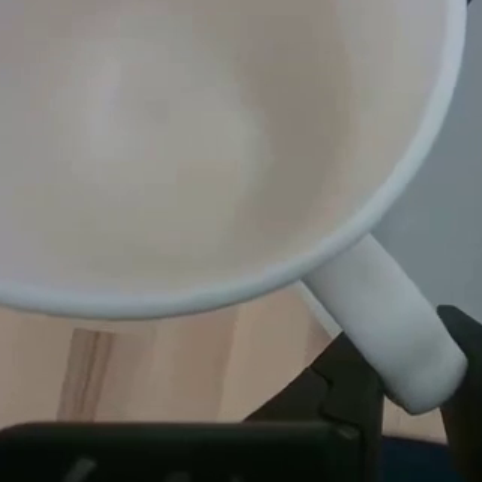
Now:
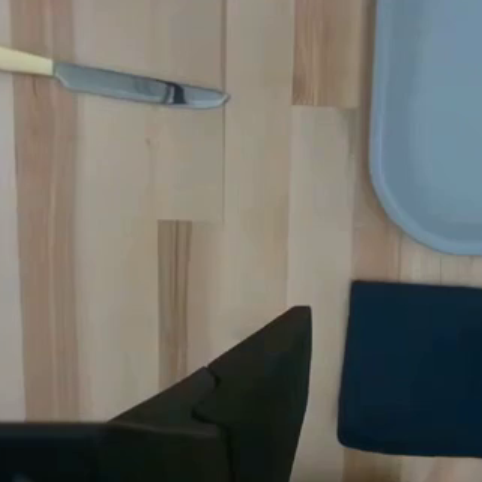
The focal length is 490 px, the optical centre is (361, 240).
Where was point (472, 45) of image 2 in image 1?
[456, 185]
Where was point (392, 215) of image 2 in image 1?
hidden
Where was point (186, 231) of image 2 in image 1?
[107, 347]
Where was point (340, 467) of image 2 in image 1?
out of view
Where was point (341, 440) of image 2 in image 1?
out of view
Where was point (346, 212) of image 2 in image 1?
[298, 345]
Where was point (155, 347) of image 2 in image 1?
out of view
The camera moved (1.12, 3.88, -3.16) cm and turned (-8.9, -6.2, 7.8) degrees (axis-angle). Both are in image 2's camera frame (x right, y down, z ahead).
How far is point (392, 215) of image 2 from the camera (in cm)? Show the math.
Same point in image 1: hidden, so can't triangulate
Estimated depth ≈ 32.0 cm
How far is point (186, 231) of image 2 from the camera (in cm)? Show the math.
Same point in image 1: (107, 347)
Lens distortion: small
Corrected for the turn = (107, 347) rotated by (8.9, 6.2, -7.8) degrees = (187, 294)
Shift in y = 294 - 231 = 63 px
Pixels from centre = 294 - 240 = 54 px
Depth = (focal length * move down - pixels from centre * move ahead) / shift = (490 * 3.88 - 54 * (-3.16)) / 63 = (1901.2 - (-170.64)) / 63 = 2071.84 / 63 = 32.9 cm
